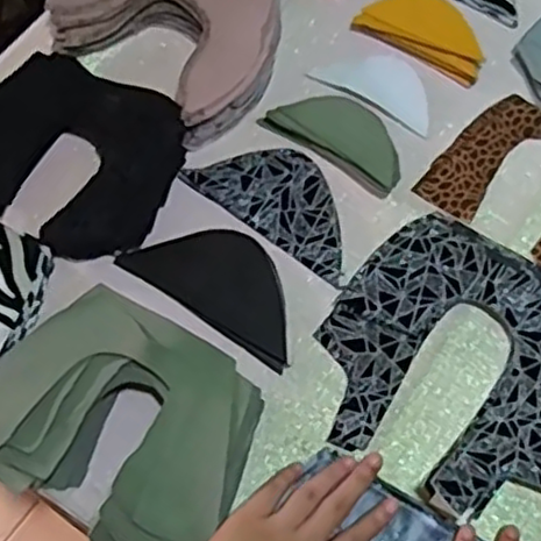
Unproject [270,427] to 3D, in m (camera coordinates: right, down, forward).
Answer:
(0.000, 0.109, 0.526)

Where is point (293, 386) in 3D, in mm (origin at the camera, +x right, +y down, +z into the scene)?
(17, 83, 537)

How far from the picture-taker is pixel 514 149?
599mm

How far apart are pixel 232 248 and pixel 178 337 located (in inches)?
3.62

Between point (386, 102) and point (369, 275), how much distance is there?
0.502ft

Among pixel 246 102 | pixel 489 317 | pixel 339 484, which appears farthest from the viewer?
pixel 246 102

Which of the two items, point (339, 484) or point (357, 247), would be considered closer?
point (339, 484)

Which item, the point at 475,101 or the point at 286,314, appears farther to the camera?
the point at 475,101

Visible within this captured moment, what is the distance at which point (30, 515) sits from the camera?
120.8cm

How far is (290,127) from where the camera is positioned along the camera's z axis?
1.989 feet

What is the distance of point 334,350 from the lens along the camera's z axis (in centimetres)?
54.4

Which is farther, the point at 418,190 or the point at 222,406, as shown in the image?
the point at 418,190

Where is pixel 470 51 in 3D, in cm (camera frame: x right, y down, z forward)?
(16.4, -17.9, 62.5)

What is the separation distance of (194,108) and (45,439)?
0.880 ft

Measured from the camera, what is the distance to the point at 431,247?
0.555 meters

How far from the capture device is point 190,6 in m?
0.635

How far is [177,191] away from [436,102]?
22.0 centimetres

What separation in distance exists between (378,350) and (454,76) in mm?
241

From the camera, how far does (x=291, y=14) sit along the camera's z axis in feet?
2.131

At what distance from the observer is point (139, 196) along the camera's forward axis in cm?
58.6

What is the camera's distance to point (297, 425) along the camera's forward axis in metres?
0.526

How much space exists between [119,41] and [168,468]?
0.356 m

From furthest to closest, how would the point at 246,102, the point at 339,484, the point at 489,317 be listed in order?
the point at 246,102, the point at 489,317, the point at 339,484
